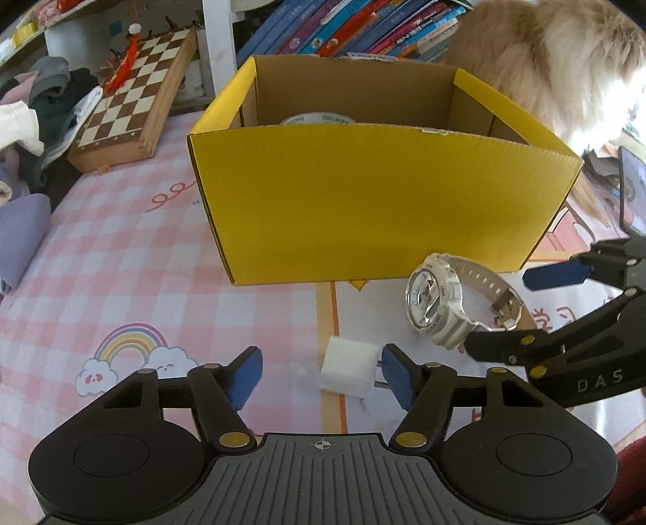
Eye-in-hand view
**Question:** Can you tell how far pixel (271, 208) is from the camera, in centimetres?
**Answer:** The camera's distance to pixel (271, 208) comes out to 15.7 centimetres.

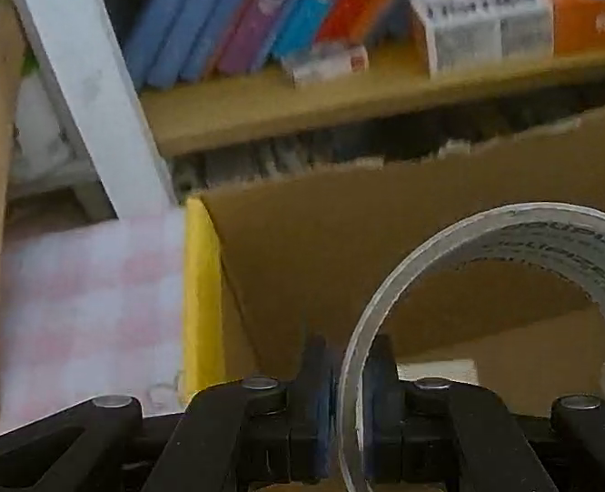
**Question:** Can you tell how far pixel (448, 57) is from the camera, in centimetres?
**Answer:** The camera's distance to pixel (448, 57) comes out to 41.7 centimetres.

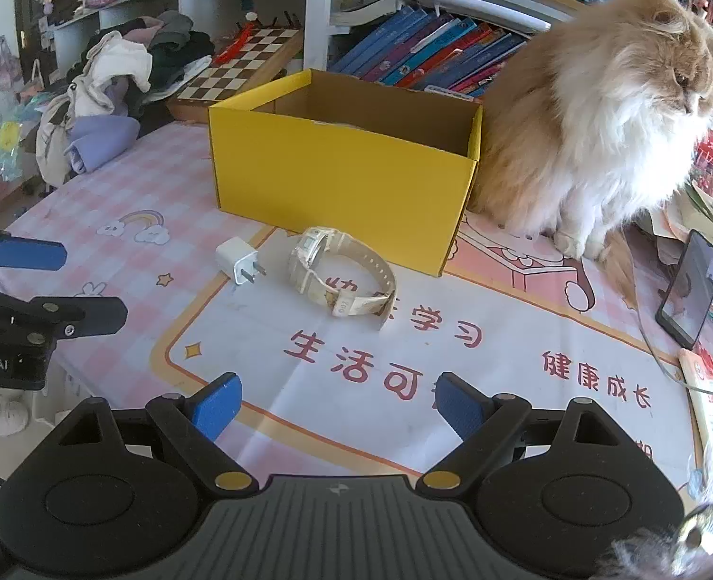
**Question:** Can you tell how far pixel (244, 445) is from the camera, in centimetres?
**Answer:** The camera's distance to pixel (244, 445) comes out to 19.4 centimetres.

